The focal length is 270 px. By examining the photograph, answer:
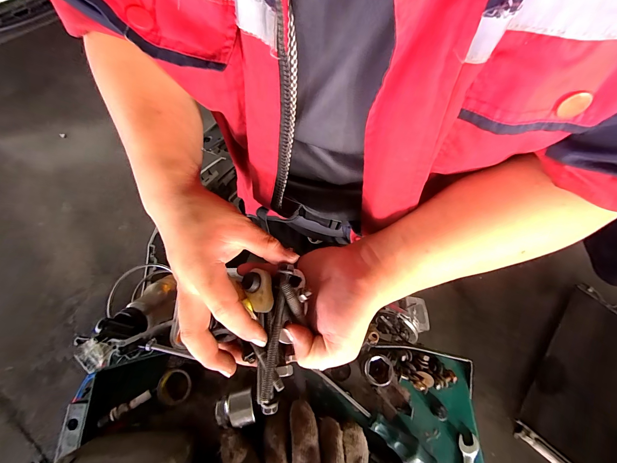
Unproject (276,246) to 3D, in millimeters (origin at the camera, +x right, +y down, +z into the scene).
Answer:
(-28, 14, 239)

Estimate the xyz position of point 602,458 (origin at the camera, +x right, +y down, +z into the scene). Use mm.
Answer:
(1138, 879, 1048)

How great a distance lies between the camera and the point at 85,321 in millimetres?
1207

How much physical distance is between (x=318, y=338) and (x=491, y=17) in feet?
0.716

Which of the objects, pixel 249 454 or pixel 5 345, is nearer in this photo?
pixel 249 454

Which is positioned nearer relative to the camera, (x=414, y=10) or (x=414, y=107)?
(x=414, y=10)

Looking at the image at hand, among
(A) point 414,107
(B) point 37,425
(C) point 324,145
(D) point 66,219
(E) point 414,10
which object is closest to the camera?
(E) point 414,10

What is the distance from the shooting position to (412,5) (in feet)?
0.412

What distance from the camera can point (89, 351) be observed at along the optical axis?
3.637 feet

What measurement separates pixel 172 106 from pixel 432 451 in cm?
48.1

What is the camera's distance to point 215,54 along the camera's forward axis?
0.597 ft

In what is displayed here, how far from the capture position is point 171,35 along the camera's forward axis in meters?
0.177

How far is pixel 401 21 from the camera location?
0.426 ft

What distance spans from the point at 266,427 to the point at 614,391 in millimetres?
1616

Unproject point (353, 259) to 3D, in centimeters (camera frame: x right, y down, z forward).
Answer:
(4.0, 2.5, 24.1)

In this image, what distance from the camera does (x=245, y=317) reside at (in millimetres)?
210

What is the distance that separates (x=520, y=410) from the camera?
104.7 cm

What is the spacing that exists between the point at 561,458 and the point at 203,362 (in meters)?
1.475

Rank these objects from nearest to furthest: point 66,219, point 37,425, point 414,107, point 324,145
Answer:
point 414,107, point 324,145, point 37,425, point 66,219

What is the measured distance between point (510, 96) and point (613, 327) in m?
1.715

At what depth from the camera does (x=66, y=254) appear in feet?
4.403

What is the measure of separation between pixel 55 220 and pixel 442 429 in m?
1.871

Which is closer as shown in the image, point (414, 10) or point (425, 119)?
point (414, 10)
